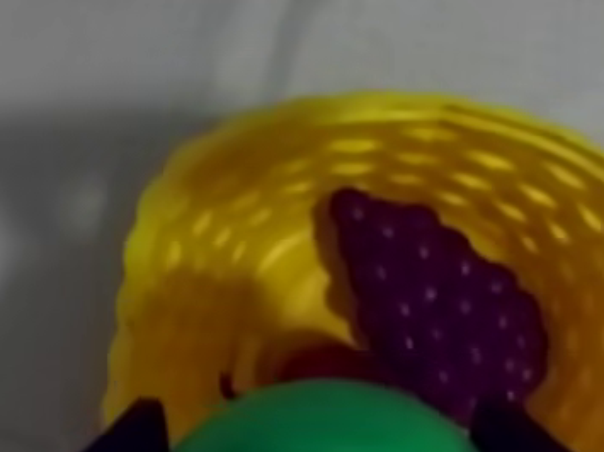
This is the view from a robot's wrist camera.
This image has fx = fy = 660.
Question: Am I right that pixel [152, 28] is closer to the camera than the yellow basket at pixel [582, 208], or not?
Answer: nope

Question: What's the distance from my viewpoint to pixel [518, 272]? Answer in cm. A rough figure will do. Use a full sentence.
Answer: The camera is separated from pixel [518, 272] by 28 cm.

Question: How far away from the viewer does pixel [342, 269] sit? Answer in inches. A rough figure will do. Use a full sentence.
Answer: Looking through the camera, pixel [342, 269] is about 11 in away.

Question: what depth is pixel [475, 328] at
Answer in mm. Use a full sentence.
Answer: From the lens, pixel [475, 328] is about 270 mm away.

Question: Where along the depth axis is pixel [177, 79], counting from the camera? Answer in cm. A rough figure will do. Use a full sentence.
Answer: From the lens, pixel [177, 79] is about 33 cm away.

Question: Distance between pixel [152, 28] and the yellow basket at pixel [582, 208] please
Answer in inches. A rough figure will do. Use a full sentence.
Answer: The vector from pixel [152, 28] to the yellow basket at pixel [582, 208] has a length of 9 in.

